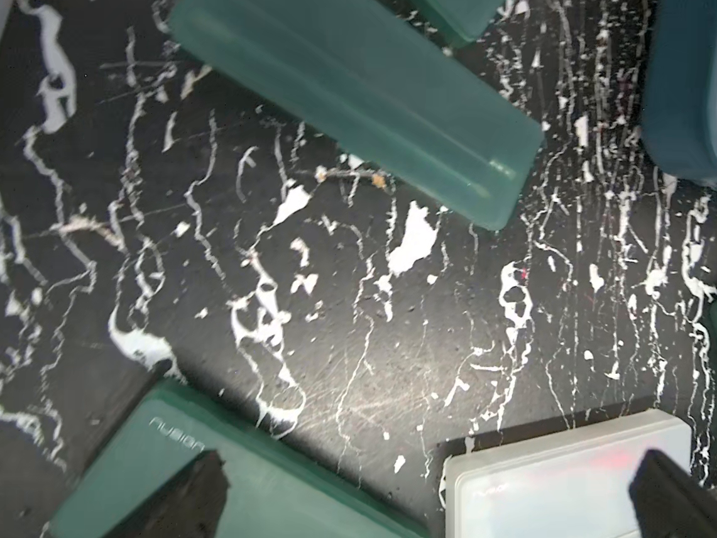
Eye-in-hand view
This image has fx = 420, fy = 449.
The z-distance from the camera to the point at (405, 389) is 26.8 cm.
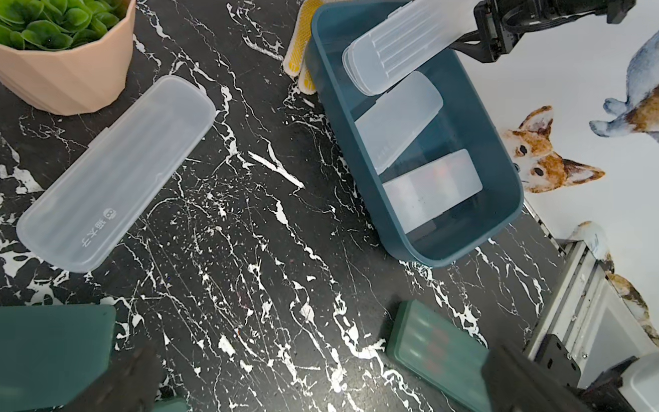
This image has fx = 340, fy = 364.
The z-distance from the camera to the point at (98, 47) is 25.7 cm.
